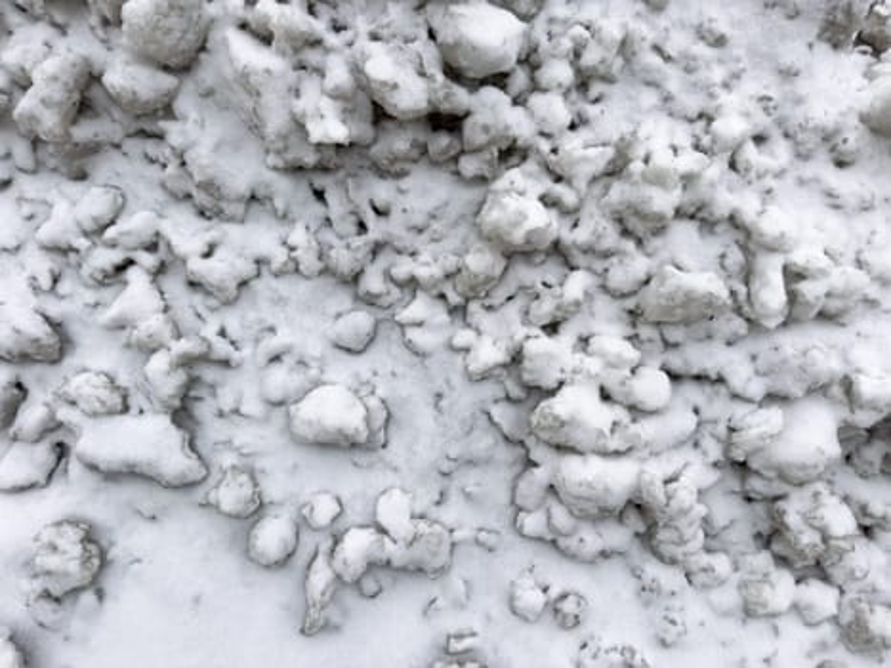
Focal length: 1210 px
<question>Checking: how far is the snow debris at (319, 590) from my camera right now, in m? Tell me briefly.</question>
<answer>It's about 2.33 m away.</answer>
<question>what is distance of the snowball-shaped lump at (683, 296) to the camera
Measure in m. Tell me briefly.</question>
<answer>The depth is 2.33 m.</answer>
<question>How far is the rounded snow boulder at (331, 417) away from the snow at (140, 449), in m? Tell me briefly.</question>
<answer>Looks like 0.38 m.</answer>
<question>How far does the point at (836, 50) sit from the snow debris at (319, 590), in m? Tell me briefly.</question>
<answer>Somewhere around 1.54 m.</answer>
<question>the camera and the snow at (140, 449) less than 1.1 m apart? Reply YES or NO.</question>
<answer>NO.</answer>
